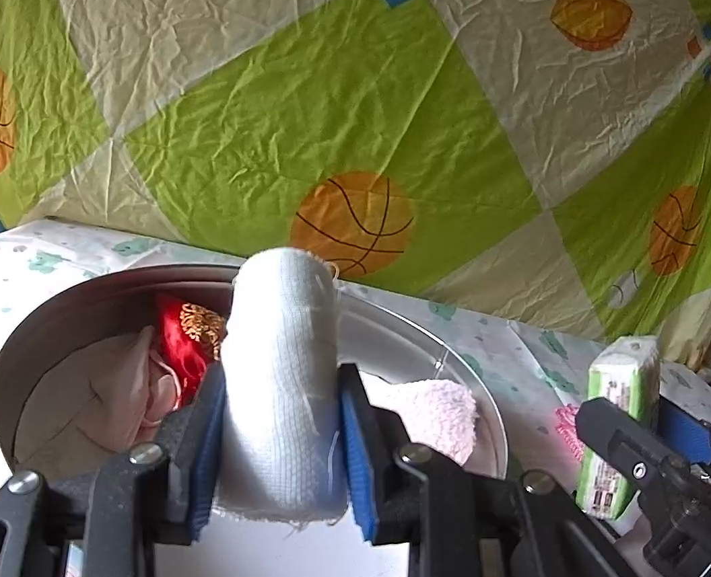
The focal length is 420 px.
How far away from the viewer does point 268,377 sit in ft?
0.323

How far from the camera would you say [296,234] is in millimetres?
493

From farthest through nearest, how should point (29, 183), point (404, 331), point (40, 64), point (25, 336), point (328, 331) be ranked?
point (29, 183), point (40, 64), point (404, 331), point (25, 336), point (328, 331)

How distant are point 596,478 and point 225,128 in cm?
46.6

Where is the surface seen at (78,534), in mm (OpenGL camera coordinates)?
(-51, -50, -56)

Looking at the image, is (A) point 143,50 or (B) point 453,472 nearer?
(B) point 453,472

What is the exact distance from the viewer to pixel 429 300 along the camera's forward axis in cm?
56.0

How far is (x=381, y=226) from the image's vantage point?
0.494m

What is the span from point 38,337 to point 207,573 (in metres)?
0.155

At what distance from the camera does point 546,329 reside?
587mm

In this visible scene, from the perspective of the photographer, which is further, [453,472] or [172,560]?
[172,560]

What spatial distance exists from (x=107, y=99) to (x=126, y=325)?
1.071 feet

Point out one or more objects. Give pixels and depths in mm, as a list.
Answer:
- white gauze roll (283,371): 100 mm
- pale pink cloth (132,398): 194 mm
- pink fluffy towel (435,411): 216 mm
- round metal tin (485,405): 224 mm

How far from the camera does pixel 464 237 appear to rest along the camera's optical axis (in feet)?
1.689

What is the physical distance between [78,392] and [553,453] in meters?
0.355

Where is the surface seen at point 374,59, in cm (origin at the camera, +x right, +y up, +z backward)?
(3.1, 25.6, -41.3)

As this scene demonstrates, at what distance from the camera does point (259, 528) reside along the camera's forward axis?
0.171 metres

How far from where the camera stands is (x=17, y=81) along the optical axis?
1.196ft
